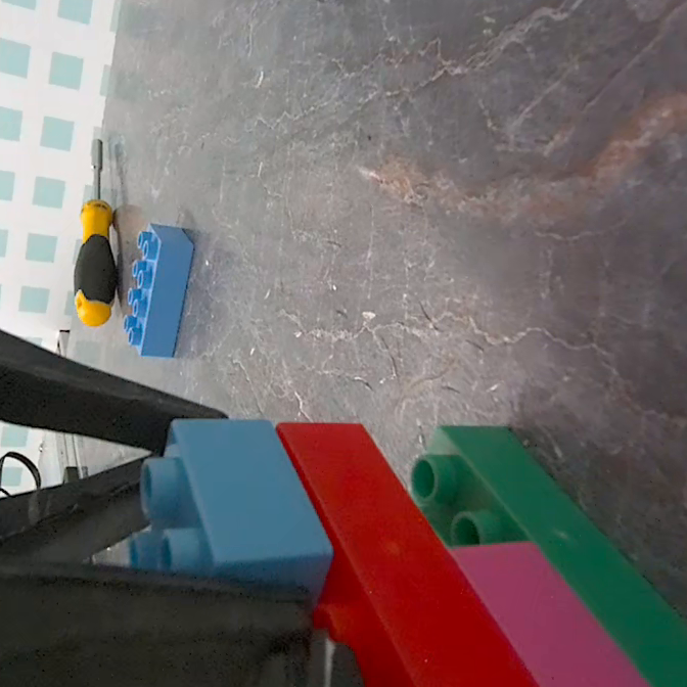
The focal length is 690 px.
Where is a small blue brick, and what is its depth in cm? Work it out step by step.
Position in the image: (233, 518)
Edges: (141, 484), (317, 514)
Apparent size = sqrt((317 - 141)^2 + (514 - 484)^2) = 179 px
Physical size ≈ 2.9 cm
Depth = focal length * physical size / apparent size = 690 * 2.9 / 179 = 11.2 cm
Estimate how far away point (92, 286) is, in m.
0.530
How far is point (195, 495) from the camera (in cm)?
10.9
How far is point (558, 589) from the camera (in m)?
0.113
